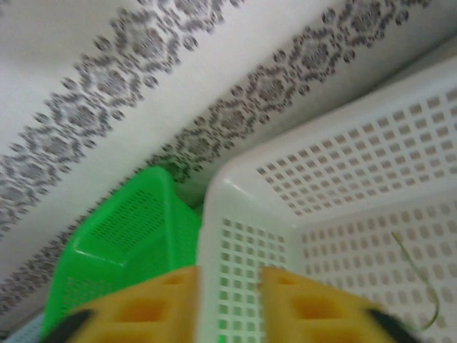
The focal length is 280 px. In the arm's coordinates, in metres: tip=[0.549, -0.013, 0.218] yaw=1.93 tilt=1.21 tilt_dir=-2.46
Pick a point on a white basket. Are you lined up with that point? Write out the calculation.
White basket: pixel (311, 204)
Going straight down, the gripper lands at: (391, 336)
Error right in the image ≈ -0.030 m
Error up in the image ≈ 0.115 m
Image right, in the arm's axes = (cos(yaw), sin(yaw)) = (cos(1.93), sin(1.93)) = (-0.352, 0.936)
Image up, in the arm's axes = (-sin(yaw), cos(yaw)) = (-0.936, -0.352)
Move = error right × image right + error up × image up = -0.030 × (-0.352, 0.936) + 0.115 × (-0.936, -0.352) = (-0.097, -0.069) m
Goal = tip + move = (0.549, -0.013) + (-0.097, -0.069) = (0.452, -0.082) m
Length of the move = √((-0.097)² + (-0.069)²) = 0.119 m
Lined up (within 0.02 m)? 0.119 ≥ 0.02, so no
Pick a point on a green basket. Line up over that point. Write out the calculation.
Green basket: pixel (140, 236)
Going straight down, the gripper lands at: (391, 336)
Error right in the image ≈ -0.323 m
Error up in the image ≈ 0.166 m
Image right, in the arm's axes = (cos(yaw), sin(yaw)) = (cos(1.93), sin(1.93)) = (-0.352, 0.936)
Image up, in the arm's axes = (-sin(yaw), cos(yaw)) = (-0.936, -0.352)
Move = error right × image right + error up × image up = -0.323 × (-0.352, 0.936) + 0.166 × (-0.936, -0.352) = (-0.042, -0.361) m
Goal = tip + move = (0.549, -0.013) + (-0.042, -0.361) = (0.507, -0.374) m
Length of the move = √((-0.042)² + (-0.361)²) = 0.363 m
Lined up before the move (within 0.02 m)? 0.363 ≥ 0.02, so no
